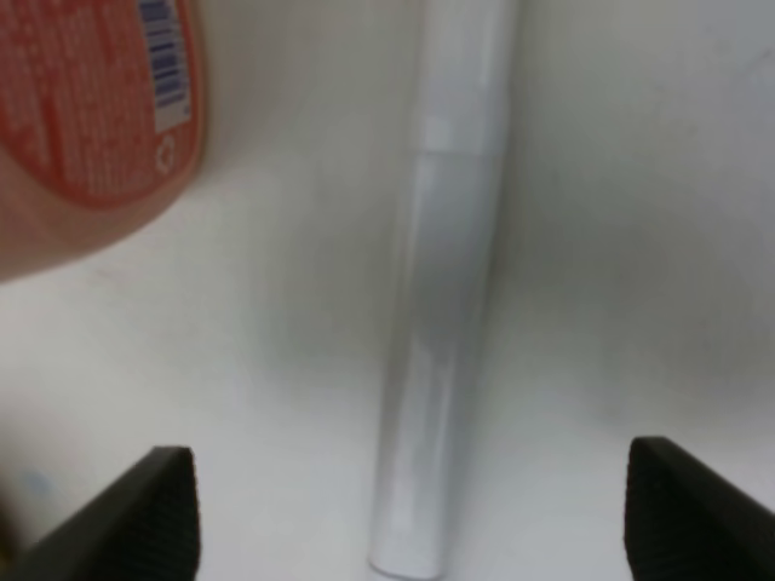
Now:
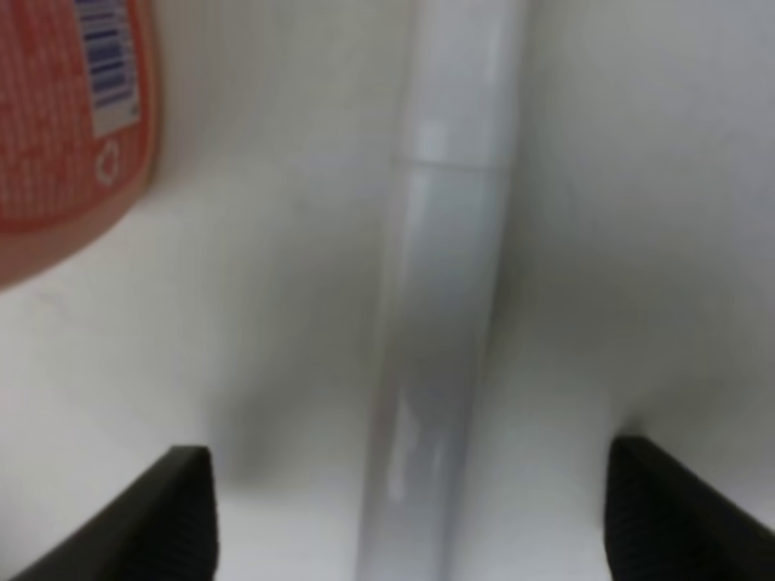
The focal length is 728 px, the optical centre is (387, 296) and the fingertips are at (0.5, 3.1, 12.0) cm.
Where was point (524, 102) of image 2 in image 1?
[514, 98]
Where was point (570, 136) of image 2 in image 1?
[553, 126]
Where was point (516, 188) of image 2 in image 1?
[507, 171]
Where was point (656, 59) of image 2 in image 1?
[627, 60]
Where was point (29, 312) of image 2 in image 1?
[91, 285]
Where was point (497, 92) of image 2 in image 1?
[490, 90]
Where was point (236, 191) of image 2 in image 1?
[271, 180]
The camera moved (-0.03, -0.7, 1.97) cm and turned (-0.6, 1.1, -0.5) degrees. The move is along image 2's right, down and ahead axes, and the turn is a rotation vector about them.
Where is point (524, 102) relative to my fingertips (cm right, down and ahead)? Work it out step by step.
Match in image 1: (514, 98)
Lens distortion: small
Without the rotation = (514, 98) rotated by (0.6, -1.1, 0.5) degrees = (502, 91)
Shift in x = 502 - 524 = -22 px
Pixels from centre = 502 - 387 = 115 px
Depth = (focal length * move right - pixels from centre * move ahead) / shift = (728 * (-0.03) - 115 * 1.97) / (-22) = (-21.84 - 226.55) / (-22) = -248.39 / (-22) = 11.3 cm
Right of the camera = (x - centre x) * depth / focal length = (524 - 387) * 11.3 / 728 = 2.1 cm
Down from the camera = (y - centre y) * depth / focal length = (102 - 296) * 11.3 / 728 = -3.0 cm
Offset = (right, down, depth) - fingertips = (2.1, -3.0, 11.3) - (0.5, 3.1, 12.0) = (1.6, -6.1, -0.7) cm
If I closed now, would that point be between the fingertips? no
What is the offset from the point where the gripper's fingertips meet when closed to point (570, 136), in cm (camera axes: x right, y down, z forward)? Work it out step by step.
Match in image 1: (553, 126)
Lens distortion: small
Without the rotation = (553, 126) rotated by (0.6, -1.1, 0.5) degrees = (540, 120)
Shift in x = 540 - 570 = -30 px
Pixels from centre = 540 - 387 = 153 px
Depth = (focal length * move right - pixels from centre * move ahead) / shift = (728 * (-0.03) - 153 * 1.97) / (-30) = (-21.84 - 301.41) / (-30) = -323.25 / (-30) = 10.8 cm
Right of the camera = (x - centre x) * depth / focal length = (570 - 387) * 10.8 / 728 = 2.7 cm
Down from the camera = (y - centre y) * depth / focal length = (136 - 296) * 10.8 / 728 = -2.4 cm
Offset = (right, down, depth) - fingertips = (2.7, -2.4, 10.8) - (0.5, 3.1, 12.0) = (2.2, -5.5, -1.2) cm
If I closed now, would that point be between the fingertips? no
